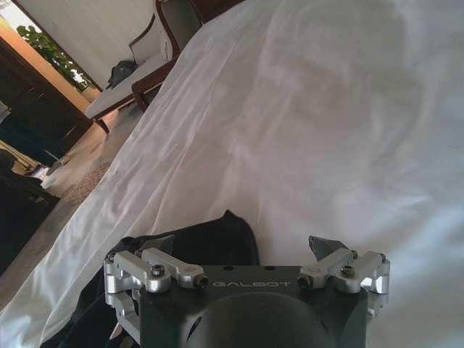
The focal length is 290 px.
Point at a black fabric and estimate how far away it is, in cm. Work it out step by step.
Position in the image: (125, 68)
Edges: (108, 81), (132, 62)
Apparent span = √((132 − 108)² + (81 − 62)²) = 31 px
Physical span ≈ 39.7 cm
Depth = focal length × physical span ÷ apparent span = 290 × 39.7 ÷ 31 = 371.4 cm
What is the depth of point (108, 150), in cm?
314.4
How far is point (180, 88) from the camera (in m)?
0.866
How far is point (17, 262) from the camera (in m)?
2.461
